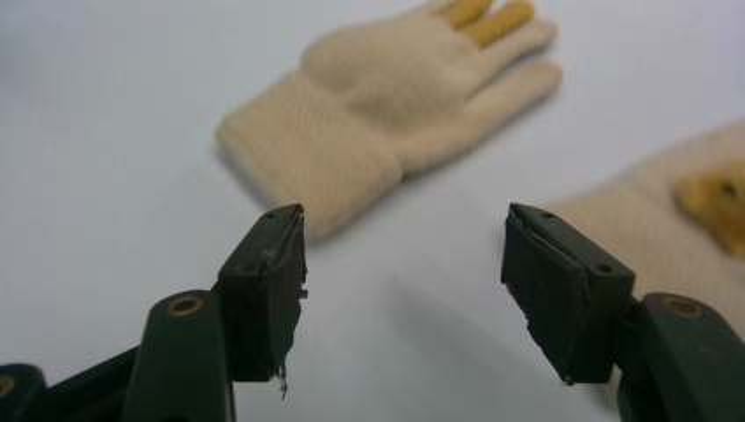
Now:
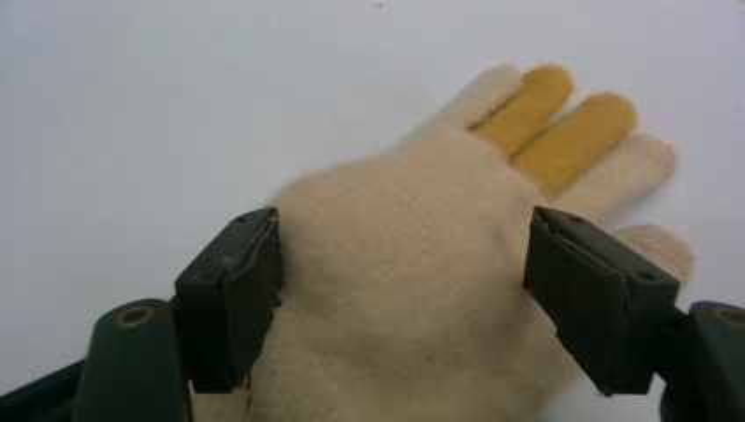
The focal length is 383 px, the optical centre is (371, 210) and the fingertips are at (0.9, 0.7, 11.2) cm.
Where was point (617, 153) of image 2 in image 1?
[522, 27]
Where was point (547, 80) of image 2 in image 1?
out of view
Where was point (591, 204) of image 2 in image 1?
[505, 50]
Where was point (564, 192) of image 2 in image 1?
[489, 44]
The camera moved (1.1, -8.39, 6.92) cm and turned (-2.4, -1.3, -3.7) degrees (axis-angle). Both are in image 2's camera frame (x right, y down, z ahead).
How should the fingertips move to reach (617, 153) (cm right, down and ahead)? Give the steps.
Same point in image 1: (522, 27)
Lens distortion: small
With the camera's turn undone = (522, 27) rotated by (2.4, 1.3, 3.7) degrees = (548, 16)
Parallax in y = 16 - 153 = -137 px
Pixels from centre = 16 - 210 = -194 px
Depth = (focal length * move down - pixels from centre * move ahead) / parallax = (383 * (-8.39) - (-194) * 6.92) / (-137) = (-3213.37 - (-1342.48)) / (-137) = -1870.89 / (-137) = 13.7 cm
Right of the camera = (x - centre x) * depth / focal length = (617 - 371) * 13.7 / 383 = 8.8 cm
Down from the camera = (y - centre y) * depth / focal length = (153 - 210) * 13.7 / 383 = -2.0 cm
Offset = (right, down, depth) - fingertips = (8.8, -2.0, 13.7) - (0.9, 0.7, 11.2) = (7.9, -2.7, 2.5) cm
Would the fingertips close on that exact spot? no
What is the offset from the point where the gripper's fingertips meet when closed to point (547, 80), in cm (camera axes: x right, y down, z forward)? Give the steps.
Same point in image 1: out of view, so can't triangulate
Depth ≈ 14.6 cm
Right of the camera = (x - centre x) * depth / focal length = (547 - 371) * 14.6 / 383 = 6.7 cm
Down from the camera = (y - centre y) * depth / focal length = (80 - 210) * 14.6 / 383 = -5.0 cm
Offset = (right, down, depth) - fingertips = (6.7, -5.0, 14.6) - (0.9, 0.7, 11.2) = (5.8, -5.7, 3.4) cm
Would the fingertips close on that exact spot? no
